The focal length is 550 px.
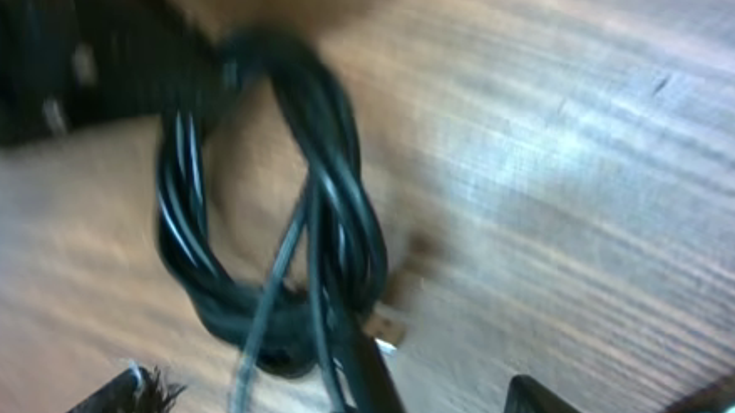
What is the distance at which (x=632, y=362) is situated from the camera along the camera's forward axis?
0.185 meters

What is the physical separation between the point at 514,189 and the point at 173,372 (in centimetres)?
16.9

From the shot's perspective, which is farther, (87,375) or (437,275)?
(87,375)

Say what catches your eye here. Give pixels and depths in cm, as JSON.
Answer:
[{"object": "small metal-ended plug", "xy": [384, 403], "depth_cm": 13.1}]

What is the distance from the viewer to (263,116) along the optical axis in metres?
0.229

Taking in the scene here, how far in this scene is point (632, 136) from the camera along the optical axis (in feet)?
0.609

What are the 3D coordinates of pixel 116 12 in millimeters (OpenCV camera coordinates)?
(-66, -51, 139)

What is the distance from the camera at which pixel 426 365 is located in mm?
206

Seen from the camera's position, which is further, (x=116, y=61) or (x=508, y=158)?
(x=508, y=158)

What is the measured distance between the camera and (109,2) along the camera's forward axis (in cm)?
13.6

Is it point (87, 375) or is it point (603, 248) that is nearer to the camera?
point (603, 248)

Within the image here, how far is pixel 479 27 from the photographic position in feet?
0.661

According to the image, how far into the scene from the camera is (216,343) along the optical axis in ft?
0.771

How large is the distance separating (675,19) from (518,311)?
0.363 ft

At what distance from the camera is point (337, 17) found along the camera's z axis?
0.718 feet

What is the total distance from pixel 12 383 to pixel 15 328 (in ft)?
0.096

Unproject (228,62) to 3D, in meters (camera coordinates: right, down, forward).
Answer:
(-0.048, -0.050, 0.186)

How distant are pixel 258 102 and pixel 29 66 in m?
0.113
